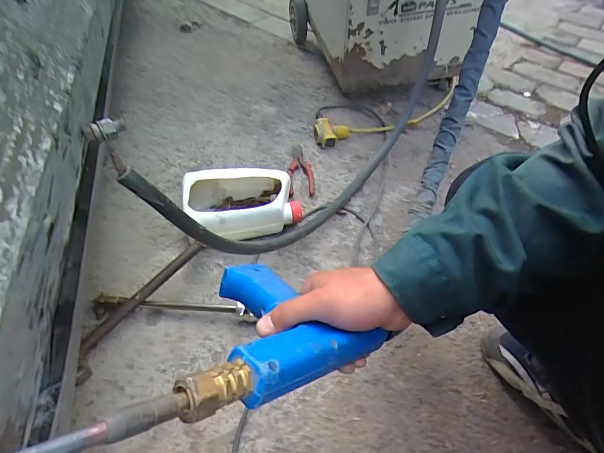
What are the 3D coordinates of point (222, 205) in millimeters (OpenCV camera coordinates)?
(-177, -46, 858)

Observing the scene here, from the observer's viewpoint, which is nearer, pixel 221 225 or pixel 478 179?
pixel 478 179

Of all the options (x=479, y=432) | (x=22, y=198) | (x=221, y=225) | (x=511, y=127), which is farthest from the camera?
(x=511, y=127)

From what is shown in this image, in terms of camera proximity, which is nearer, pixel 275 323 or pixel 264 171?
pixel 275 323

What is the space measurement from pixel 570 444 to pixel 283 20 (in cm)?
148.6

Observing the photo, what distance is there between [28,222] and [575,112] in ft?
1.445

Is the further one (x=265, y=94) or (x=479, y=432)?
(x=265, y=94)

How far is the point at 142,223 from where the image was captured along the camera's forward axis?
0.820 metres

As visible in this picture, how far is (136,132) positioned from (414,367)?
2.892 ft

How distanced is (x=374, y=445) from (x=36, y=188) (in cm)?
54.0

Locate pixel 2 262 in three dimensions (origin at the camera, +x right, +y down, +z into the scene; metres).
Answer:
(-0.179, 0.022, 0.232)

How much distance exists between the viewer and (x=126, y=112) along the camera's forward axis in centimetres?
109.6

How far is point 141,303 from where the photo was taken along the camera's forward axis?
684mm

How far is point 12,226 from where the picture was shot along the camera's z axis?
25.1 centimetres

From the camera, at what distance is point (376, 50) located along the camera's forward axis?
93.2 centimetres

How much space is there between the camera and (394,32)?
0.909 meters

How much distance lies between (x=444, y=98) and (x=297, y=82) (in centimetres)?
43.3

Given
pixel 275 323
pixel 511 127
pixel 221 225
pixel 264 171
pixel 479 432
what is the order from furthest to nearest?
1. pixel 511 127
2. pixel 264 171
3. pixel 221 225
4. pixel 479 432
5. pixel 275 323

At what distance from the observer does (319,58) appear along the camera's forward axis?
129.3 cm

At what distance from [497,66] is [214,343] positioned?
115.8 centimetres

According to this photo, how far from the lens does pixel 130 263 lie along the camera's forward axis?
765 millimetres

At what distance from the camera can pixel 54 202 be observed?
12.64 inches

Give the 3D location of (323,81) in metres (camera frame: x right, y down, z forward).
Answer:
(0.066, -0.443, 1.180)
